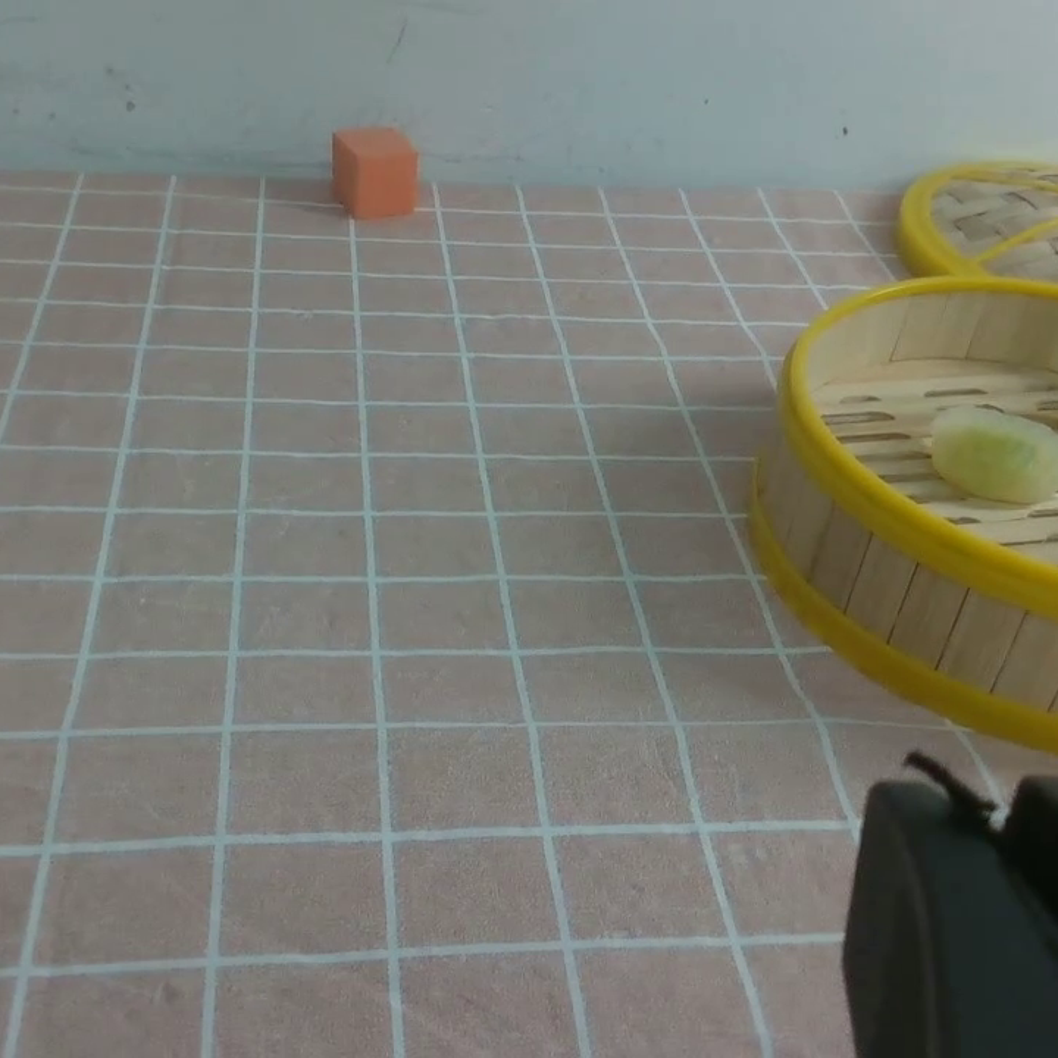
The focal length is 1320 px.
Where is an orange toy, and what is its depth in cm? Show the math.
Position in the image: (373, 156)
Opposite edges: (375, 127), (375, 218)
Apparent span = 218 − 127 = 91 px
Real span ≈ 4.7 cm
Depth = focal length × real span ÷ apparent span = 1320 × 4.7 ÷ 91 = 68.2 cm
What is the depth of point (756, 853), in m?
0.396
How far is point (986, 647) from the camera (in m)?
0.417
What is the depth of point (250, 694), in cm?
42.6
